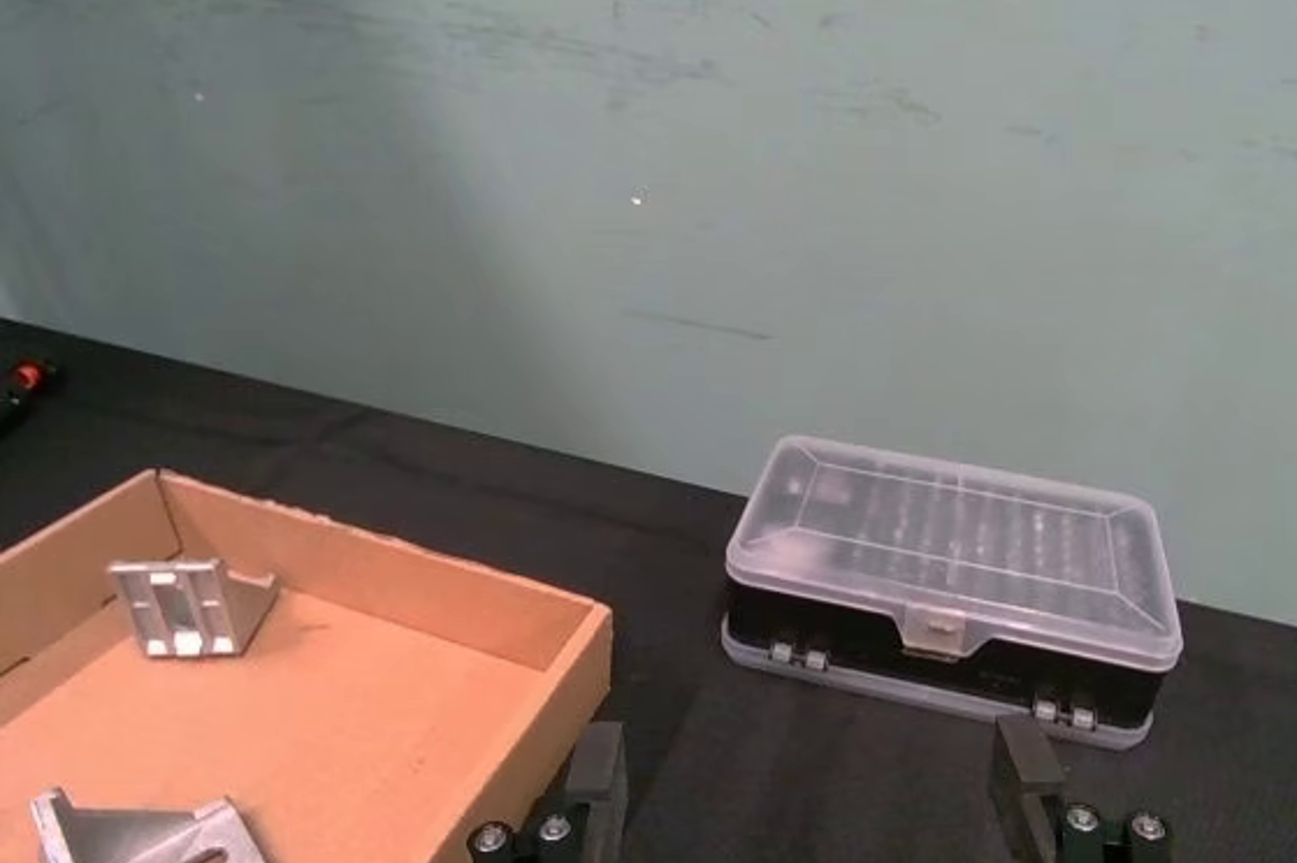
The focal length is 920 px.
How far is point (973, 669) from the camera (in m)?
0.320
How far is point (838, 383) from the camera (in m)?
0.706
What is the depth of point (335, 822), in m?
0.278
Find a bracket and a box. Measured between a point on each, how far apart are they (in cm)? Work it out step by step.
Bracket: at (193, 611), depth ≈ 32.0 cm
Box: at (952, 588), depth ≈ 31.7 cm
Difference in the image plane ≈ 26.7 cm
Depth difference = 32.0 - 31.7 = 0.3 cm
Straight-line distance = sqrt(difference in the image plane^2 + depth difference^2) = sqrt(26.7^2 + 0.3^2) = 26.7 cm
